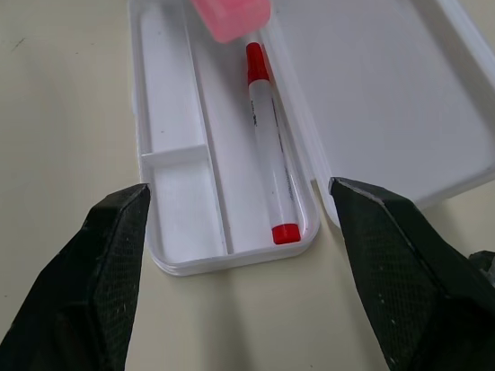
Do you know how wide the red marker is? I need it in centimeters.
Answer: 1.3 cm
Work out how far the red marker is from the camera's viewpoint.
(A) 31.4 cm
(B) 51.6 cm
(C) 19.2 cm
(D) 84.6 cm
Answer: C
